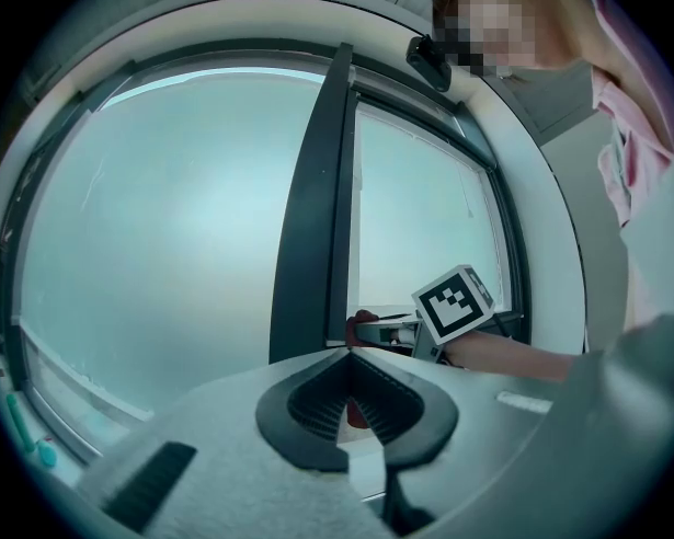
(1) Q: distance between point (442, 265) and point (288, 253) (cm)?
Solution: That's roughly 45 cm.
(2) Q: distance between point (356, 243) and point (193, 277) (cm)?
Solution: That's roughly 37 cm.
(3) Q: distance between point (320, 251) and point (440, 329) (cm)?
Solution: That's roughly 19 cm.
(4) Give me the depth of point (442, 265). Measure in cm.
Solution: Looks like 46 cm.
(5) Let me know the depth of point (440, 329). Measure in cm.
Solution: I'd estimate 15 cm.
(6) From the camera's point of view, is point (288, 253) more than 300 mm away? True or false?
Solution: false
